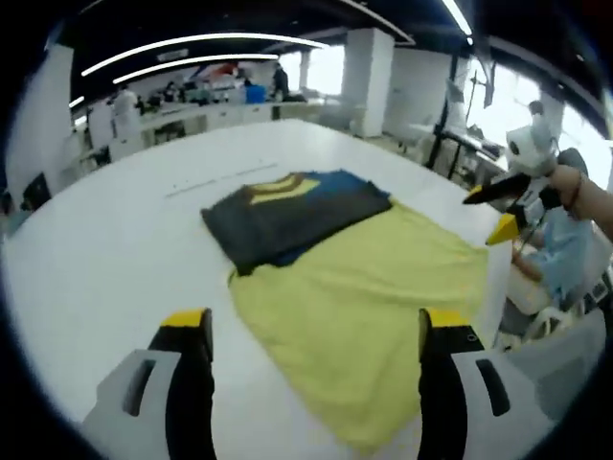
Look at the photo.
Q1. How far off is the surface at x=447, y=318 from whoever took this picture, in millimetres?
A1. 80 mm.

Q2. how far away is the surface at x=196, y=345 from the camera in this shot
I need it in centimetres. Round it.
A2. 6 cm.

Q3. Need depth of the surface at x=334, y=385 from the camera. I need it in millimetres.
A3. 136 mm.

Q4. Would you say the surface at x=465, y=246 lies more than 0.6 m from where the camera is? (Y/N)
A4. N.

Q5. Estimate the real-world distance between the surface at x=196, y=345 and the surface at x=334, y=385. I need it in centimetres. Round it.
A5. 13 cm.

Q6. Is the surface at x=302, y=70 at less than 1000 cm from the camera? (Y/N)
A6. Y.

